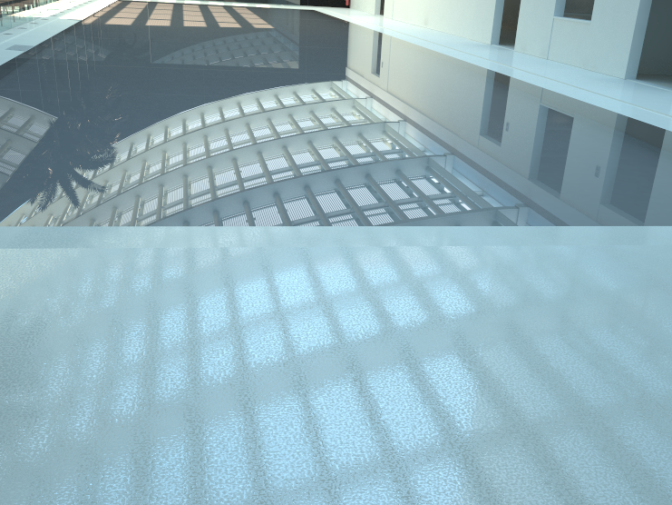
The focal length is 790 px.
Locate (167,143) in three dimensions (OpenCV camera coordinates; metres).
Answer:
(-1.59, -1.00, 7.81)

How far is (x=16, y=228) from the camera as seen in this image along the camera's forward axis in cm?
505

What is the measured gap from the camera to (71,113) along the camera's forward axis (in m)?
9.15

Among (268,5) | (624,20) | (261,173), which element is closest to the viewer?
(261,173)

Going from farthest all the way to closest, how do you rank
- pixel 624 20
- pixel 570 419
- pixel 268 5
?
pixel 268 5, pixel 624 20, pixel 570 419

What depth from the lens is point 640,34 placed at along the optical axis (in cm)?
1538

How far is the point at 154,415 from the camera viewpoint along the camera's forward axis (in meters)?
2.84

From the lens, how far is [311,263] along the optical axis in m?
4.55

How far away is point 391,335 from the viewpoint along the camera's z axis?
364cm

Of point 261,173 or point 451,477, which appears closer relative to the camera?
point 451,477

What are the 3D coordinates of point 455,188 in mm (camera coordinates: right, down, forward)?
(987, -511, 6681)

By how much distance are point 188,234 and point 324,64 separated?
11181 mm

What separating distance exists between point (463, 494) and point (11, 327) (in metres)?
2.19

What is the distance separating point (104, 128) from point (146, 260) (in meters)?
4.31

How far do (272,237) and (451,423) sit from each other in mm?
2470

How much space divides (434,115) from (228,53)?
7531mm

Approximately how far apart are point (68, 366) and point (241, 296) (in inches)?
41.4

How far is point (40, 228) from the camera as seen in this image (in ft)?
16.7

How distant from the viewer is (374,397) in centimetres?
305

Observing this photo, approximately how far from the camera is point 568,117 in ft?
35.5

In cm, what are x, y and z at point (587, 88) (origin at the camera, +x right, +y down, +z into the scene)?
(419, -267, 1378)

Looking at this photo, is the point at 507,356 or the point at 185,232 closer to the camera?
the point at 507,356

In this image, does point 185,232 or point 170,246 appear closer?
point 170,246
